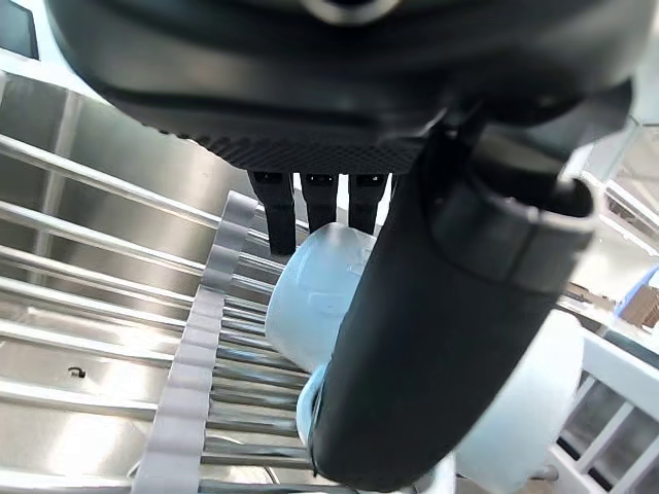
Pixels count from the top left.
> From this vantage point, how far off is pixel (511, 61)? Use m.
That's 0.040 metres.
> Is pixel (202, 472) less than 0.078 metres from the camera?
No
